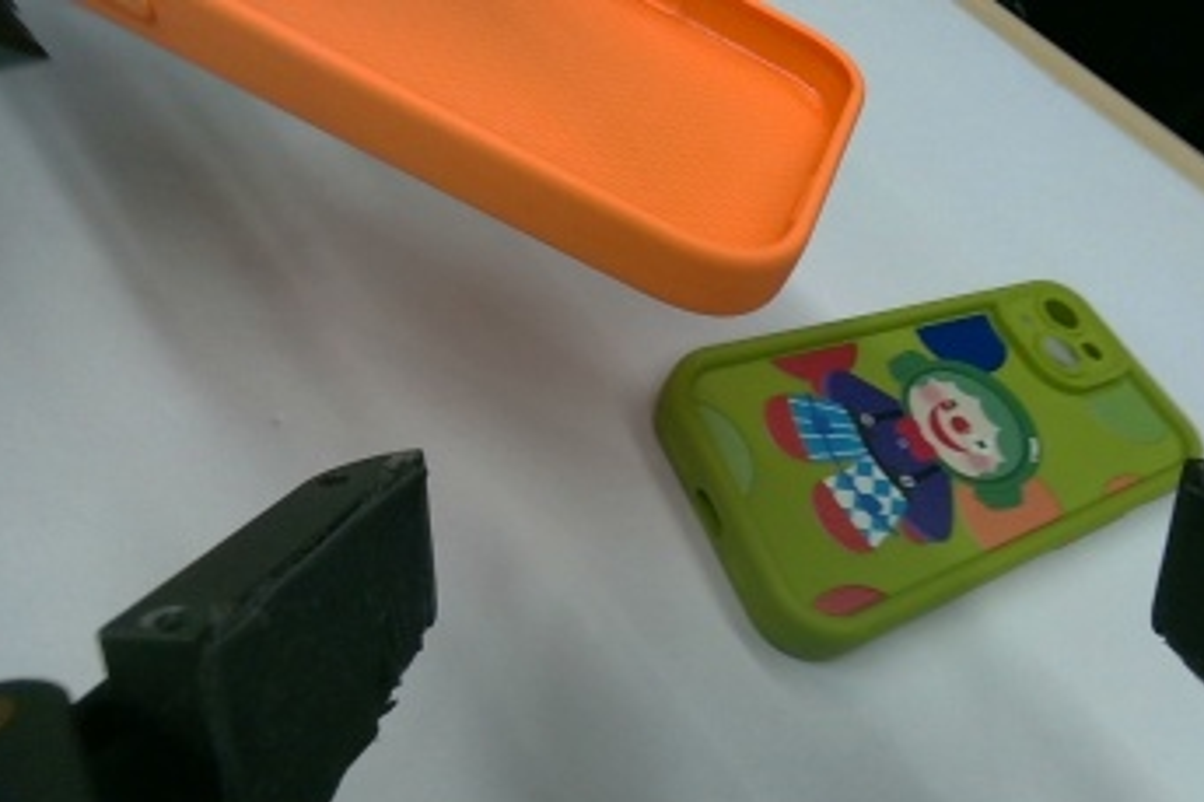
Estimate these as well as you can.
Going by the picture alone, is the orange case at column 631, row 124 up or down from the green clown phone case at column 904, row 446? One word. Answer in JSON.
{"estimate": "up"}
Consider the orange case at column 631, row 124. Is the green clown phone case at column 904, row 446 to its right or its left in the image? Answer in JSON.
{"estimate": "right"}
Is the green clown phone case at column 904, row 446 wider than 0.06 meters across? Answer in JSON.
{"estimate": true}
